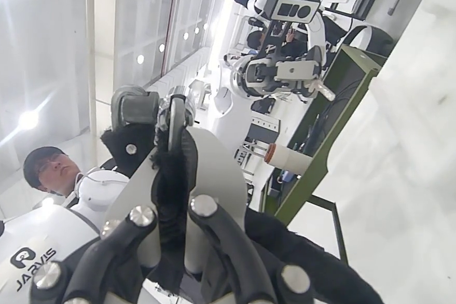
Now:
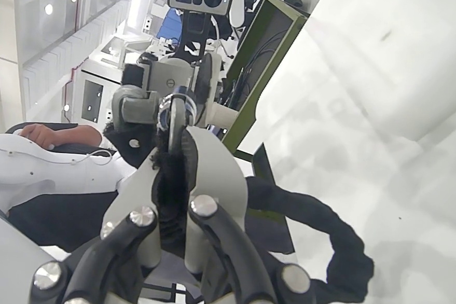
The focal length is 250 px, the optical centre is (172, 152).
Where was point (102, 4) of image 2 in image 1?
[186, 52]
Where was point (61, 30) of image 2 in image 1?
[150, 76]
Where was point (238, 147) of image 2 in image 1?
[312, 193]
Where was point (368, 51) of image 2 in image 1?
[429, 112]
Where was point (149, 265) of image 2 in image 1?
on the gripper
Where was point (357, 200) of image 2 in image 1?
[412, 257]
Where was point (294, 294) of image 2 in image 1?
on the gripper
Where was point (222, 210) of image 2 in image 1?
on the gripper
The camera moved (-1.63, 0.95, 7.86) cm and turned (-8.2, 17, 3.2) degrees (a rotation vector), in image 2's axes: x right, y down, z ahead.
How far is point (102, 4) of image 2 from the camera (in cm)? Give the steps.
Same point in image 1: (186, 52)
Lens distortion: small
Corrected for the turn = (186, 52) rotated by (8.2, -17, -3.2) degrees = (101, 5)
Parallax in x = 101 - 102 = -1 px, too small to triangulate
Depth by eye ≈ 580.8 cm
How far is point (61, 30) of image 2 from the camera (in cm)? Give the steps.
Same point in image 1: (150, 76)
Lens distortion: small
Corrected for the turn = (150, 76) rotated by (8.2, -17, -3.2) degrees = (61, 30)
Parallax in x = 61 - 61 = 0 px, too small to triangulate
Depth by eye ≈ 514.4 cm
